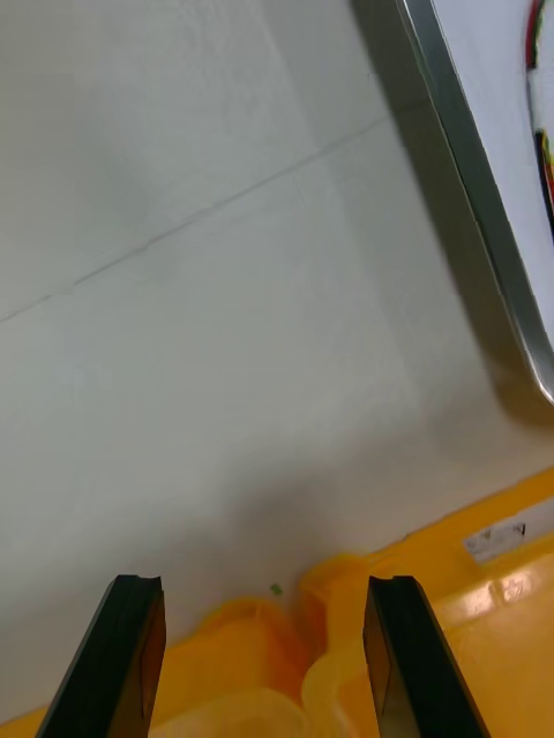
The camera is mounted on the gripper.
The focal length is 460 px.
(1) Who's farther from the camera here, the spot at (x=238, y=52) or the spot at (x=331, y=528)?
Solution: the spot at (x=331, y=528)
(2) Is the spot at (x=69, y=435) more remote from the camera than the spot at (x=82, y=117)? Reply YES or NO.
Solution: YES
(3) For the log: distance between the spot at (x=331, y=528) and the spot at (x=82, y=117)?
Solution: roughly 22.9 centimeters
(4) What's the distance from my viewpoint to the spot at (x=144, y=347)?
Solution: roughly 21.6 centimeters
